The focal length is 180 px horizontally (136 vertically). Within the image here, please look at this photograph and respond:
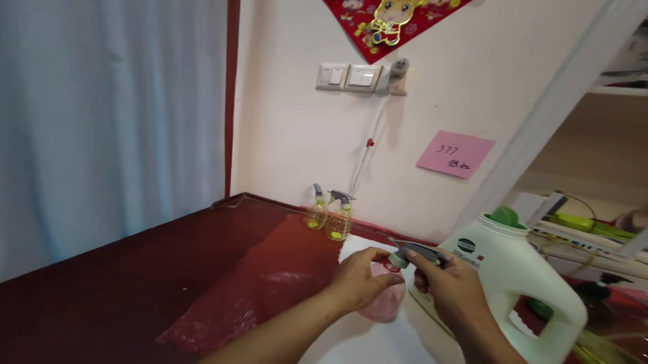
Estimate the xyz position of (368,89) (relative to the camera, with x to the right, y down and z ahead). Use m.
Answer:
(0.121, -0.339, 0.490)

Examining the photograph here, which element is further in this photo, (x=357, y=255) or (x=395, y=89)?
(x=395, y=89)

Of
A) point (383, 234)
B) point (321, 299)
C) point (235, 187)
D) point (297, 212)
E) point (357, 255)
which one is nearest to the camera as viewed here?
point (321, 299)

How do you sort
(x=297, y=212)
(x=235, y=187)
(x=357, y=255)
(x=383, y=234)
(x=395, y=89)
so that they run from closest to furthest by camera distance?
(x=357, y=255), (x=395, y=89), (x=383, y=234), (x=297, y=212), (x=235, y=187)

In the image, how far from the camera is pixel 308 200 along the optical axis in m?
0.677

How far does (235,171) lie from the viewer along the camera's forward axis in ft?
2.358

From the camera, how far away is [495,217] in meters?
0.303

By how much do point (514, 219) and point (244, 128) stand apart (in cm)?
75.3

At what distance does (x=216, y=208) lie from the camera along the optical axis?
1.984ft

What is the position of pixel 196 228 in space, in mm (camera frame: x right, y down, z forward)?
(-357, 173, 488)

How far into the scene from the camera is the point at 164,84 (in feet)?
1.157

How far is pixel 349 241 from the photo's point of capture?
527 mm

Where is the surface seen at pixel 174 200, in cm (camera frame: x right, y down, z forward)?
(-42.4, 7.0, 48.7)

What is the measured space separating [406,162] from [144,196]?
2.316 ft

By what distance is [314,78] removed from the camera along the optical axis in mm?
509

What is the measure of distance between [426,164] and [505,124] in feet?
0.680

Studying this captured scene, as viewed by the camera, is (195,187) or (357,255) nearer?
(357,255)

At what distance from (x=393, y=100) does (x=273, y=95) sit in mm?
367

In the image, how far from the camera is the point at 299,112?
0.560m

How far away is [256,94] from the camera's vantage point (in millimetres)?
577

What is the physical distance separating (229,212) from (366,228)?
47.7 cm

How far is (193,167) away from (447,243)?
2.130 feet
